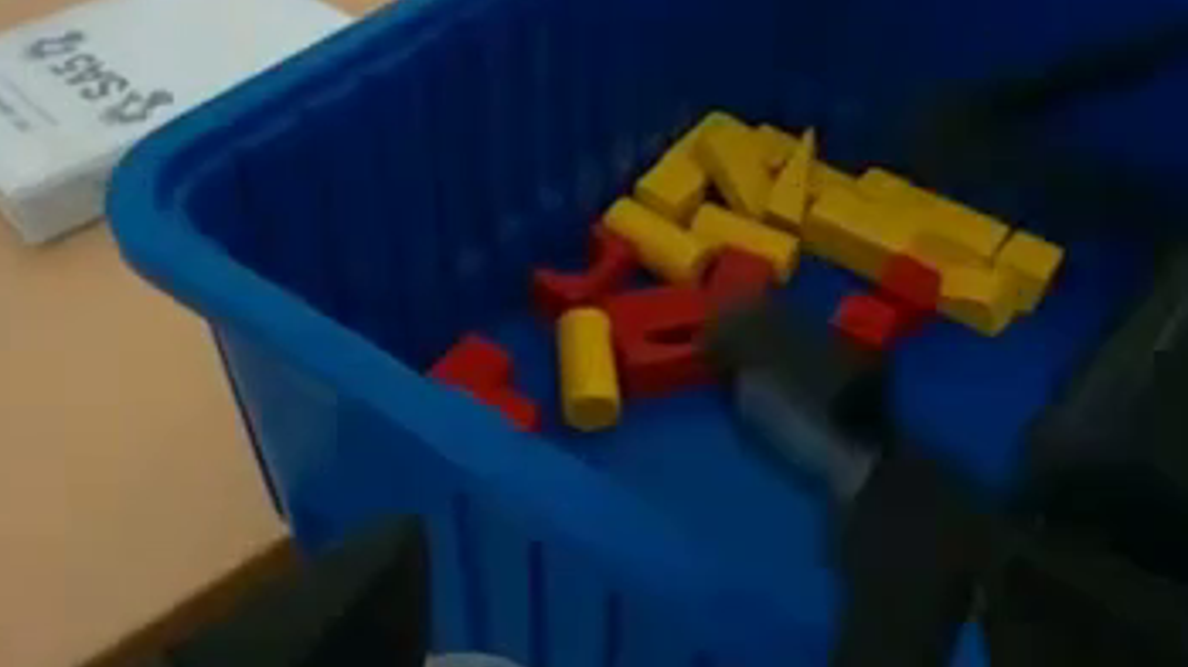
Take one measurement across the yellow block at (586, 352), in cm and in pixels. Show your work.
Actual span ≈ 6.6 cm
Opposite edges: (583, 307), (592, 429)
Apparent span = √((592 − 583)² + (429 − 307)²) = 122 px
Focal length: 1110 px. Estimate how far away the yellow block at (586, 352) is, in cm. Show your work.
Depth = focal length × actual span / apparent span = 1110 × 6.6 / 122 = 60.0 cm
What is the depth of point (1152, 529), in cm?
17.6
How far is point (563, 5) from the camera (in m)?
0.522
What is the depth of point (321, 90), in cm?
42.6
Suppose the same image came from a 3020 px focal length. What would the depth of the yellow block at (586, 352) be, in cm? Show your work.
Depth = focal length × actual span / apparent span = 3020 × 6.6 / 122 = 163.4 cm
